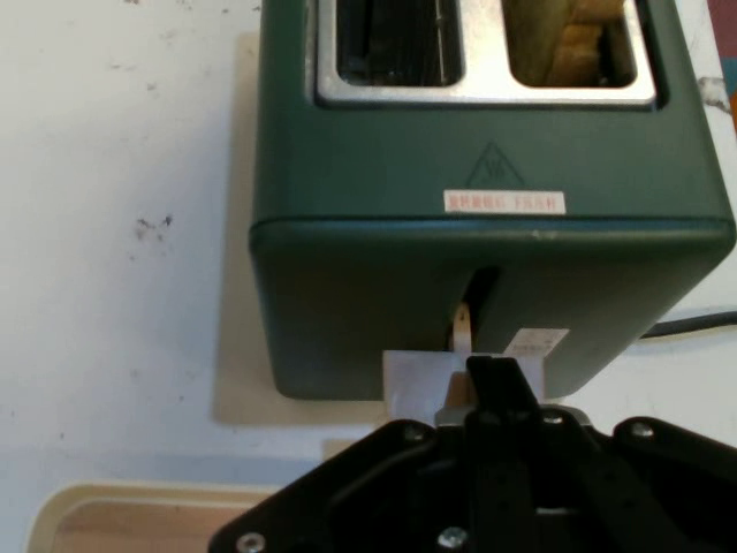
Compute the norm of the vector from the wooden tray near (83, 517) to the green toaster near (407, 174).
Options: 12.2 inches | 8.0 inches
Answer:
8.0 inches
